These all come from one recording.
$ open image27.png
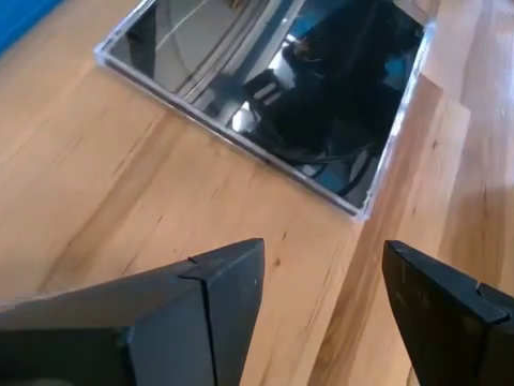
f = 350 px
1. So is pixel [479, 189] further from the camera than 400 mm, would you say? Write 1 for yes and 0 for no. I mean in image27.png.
0
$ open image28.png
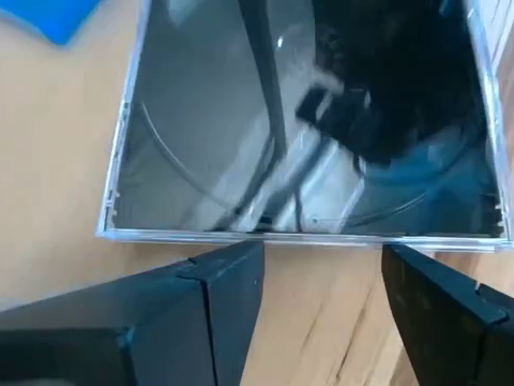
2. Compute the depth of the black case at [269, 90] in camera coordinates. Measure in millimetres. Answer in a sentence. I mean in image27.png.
It's about 159 mm away.
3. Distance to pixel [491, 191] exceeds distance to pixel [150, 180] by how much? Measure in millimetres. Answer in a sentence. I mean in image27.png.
Pixel [491, 191] sits 54 mm further back.
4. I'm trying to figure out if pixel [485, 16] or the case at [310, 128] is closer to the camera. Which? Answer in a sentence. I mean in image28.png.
The case at [310, 128] is in front.
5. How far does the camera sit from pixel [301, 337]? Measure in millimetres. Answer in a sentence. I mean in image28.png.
It's roughly 117 mm from the lens.
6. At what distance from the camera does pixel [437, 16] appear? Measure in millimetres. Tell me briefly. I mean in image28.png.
Close to 132 mm.
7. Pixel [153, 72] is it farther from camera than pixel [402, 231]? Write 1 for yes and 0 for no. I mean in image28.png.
1
